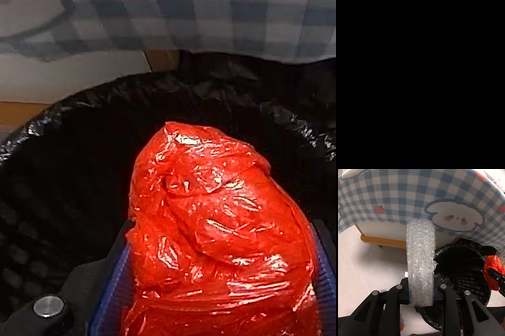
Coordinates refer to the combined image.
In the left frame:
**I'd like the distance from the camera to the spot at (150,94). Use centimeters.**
roughly 22.9 cm

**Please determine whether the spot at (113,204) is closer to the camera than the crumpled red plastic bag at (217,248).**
no

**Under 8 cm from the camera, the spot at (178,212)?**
no

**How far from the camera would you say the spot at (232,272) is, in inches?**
roughly 3.8 in

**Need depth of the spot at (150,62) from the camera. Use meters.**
roughly 0.265 m

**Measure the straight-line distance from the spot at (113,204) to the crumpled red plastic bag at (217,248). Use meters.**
roughly 0.238 m

